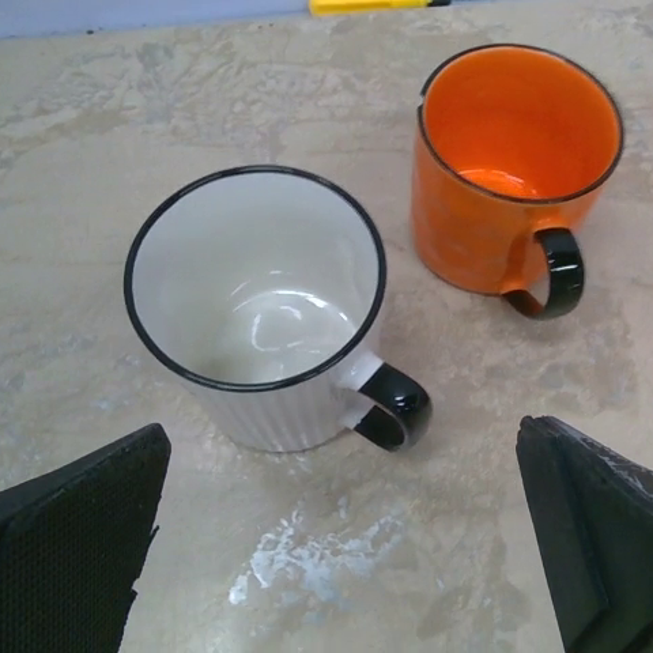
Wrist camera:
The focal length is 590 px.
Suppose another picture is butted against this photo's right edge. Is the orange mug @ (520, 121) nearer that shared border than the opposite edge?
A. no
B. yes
B. yes
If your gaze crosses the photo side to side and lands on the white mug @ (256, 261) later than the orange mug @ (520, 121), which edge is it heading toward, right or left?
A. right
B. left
B. left
